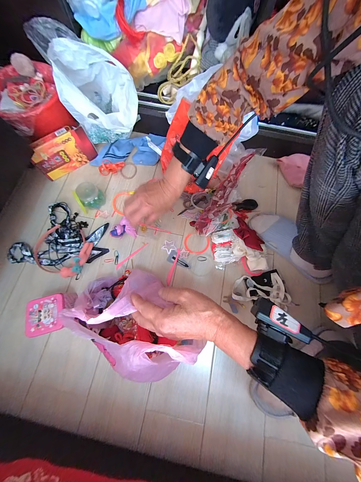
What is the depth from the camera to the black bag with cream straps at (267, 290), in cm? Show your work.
Edges: (231, 293), (294, 304)
True size across the view: about 16.3 cm
Size in pixels = sqrt((294 - 231)^2 + (304 - 293)^2) = 64 px
Focal length: about 180 px
Depth = focal length * true size / size in pixels = 180 * 16.3 / 64 = 45.8 cm
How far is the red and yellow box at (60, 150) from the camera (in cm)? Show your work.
Edges: (34, 165), (88, 136)
True size across the view: about 17.8 cm
Size in pixels = sqrt((88 - 34)^2 + (165 - 136)^2) = 61 px
Depth = focal length * true size / size in pixels = 180 * 17.8 / 61 = 52.5 cm
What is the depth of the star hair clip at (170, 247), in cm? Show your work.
Edges: (165, 240), (176, 250)
True size across the view: about 4.1 cm
Size in pixels = sqrt((176 - 165)^2 + (250 - 240)^2) = 15 px
Depth = focal length * true size / size in pixels = 180 * 4.1 / 15 = 49.2 cm
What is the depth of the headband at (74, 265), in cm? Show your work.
Edges: (37, 241), (88, 259)
True size across the view: about 14.0 cm
Size in pixels = sqrt((88 - 37)^2 + (259 - 241)^2) = 54 px
Depth = focal length * true size / size in pixels = 180 * 14.0 / 54 = 46.7 cm
